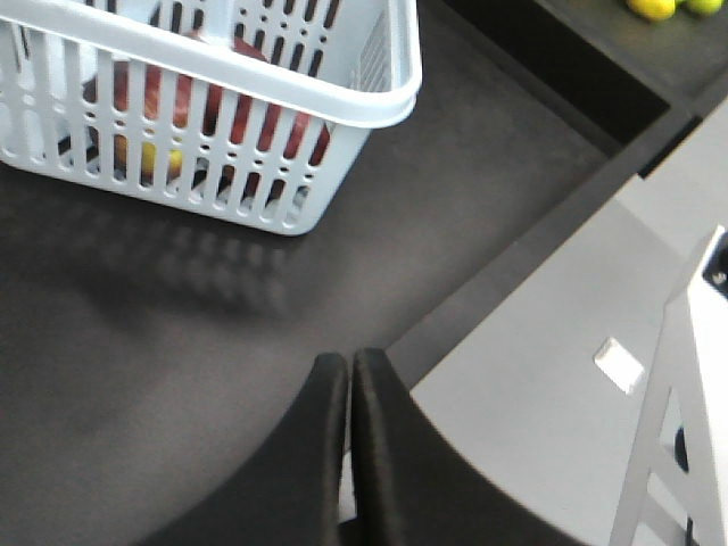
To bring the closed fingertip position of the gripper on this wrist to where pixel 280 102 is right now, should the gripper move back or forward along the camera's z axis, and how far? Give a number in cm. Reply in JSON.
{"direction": "forward", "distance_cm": 17.2}

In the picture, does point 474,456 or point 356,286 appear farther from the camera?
point 474,456

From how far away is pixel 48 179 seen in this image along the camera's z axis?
38.6 centimetres

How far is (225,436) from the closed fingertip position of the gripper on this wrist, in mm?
227

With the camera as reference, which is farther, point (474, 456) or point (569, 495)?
point (569, 495)

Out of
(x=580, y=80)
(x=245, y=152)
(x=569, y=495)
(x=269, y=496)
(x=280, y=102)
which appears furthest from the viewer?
(x=569, y=495)

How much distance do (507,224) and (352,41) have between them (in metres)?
0.216

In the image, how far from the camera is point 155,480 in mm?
296

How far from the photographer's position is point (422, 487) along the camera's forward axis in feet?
0.229

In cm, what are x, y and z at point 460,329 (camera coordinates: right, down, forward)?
(6.2, 4.7, 34.5)

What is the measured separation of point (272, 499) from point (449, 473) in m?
0.023

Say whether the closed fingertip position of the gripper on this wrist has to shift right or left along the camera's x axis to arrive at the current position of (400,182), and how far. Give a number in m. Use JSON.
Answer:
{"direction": "right", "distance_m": 0.039}

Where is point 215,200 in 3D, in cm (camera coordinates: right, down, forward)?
(-9.7, -3.5, 38.1)

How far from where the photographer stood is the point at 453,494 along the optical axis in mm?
68

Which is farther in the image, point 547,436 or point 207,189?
point 547,436

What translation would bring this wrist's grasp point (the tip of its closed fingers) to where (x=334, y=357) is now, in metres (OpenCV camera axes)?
(-0.005, -0.009, -0.011)

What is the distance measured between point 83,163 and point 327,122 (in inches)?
6.13

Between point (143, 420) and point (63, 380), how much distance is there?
0.050 metres

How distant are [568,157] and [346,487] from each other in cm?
59.6

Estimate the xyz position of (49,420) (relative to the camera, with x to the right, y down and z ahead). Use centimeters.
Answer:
(-16.3, 8.8, 29.7)

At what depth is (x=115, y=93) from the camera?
0.326m

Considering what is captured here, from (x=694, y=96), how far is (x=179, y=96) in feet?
2.416

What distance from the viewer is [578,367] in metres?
1.207

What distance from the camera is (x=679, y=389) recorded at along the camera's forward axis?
0.404 meters

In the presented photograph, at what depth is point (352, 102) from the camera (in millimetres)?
294

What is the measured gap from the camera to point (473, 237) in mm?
498

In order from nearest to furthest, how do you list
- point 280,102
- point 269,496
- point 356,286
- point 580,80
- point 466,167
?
point 269,496, point 280,102, point 356,286, point 466,167, point 580,80
